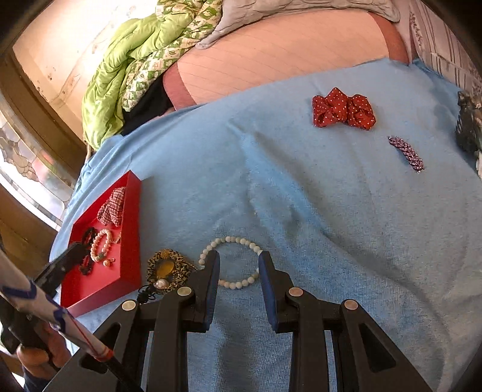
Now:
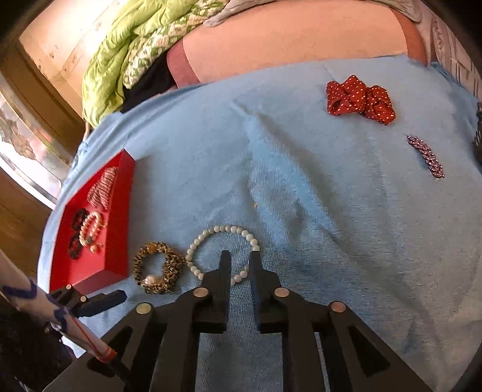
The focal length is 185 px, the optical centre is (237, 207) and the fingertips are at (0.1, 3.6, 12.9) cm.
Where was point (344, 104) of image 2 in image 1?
[328, 116]
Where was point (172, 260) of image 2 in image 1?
[182, 268]
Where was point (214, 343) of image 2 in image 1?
[230, 348]
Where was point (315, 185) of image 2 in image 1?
[306, 191]
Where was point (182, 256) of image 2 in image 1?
[192, 265]
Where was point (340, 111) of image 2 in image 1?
[325, 123]
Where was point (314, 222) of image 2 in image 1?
[307, 222]
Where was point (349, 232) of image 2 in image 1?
[338, 227]
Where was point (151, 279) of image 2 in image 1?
[162, 283]
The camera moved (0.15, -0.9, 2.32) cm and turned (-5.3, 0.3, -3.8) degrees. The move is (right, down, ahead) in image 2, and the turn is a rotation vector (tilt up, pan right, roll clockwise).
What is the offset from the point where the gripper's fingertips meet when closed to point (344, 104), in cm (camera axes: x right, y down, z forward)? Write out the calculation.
Same point in image 1: (328, 116)
Lens distortion: too large to triangulate
Estimated depth ≈ 15.9 cm
Right of the camera ≈ 12.0 cm
Down from the camera ≈ -11.6 cm
Offset = (right, down, depth) - fingertips = (12.0, -11.6, 15.9) - (0.1, 3.6, 12.9) = (11.9, -15.2, 3.0) cm
Between the fingers? no
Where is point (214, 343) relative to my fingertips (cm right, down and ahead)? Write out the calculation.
Same point in image 1: (230, 348)
Lens distortion: too large to triangulate
Estimated depth ≈ 11.3 cm
Right of the camera ≈ -1.7 cm
Down from the camera ≈ 10.4 cm
Offset = (right, down, depth) - fingertips = (-1.7, 10.4, 11.3) - (0.1, 3.6, 12.9) = (-1.8, 6.8, -1.6) cm
Between the fingers? no
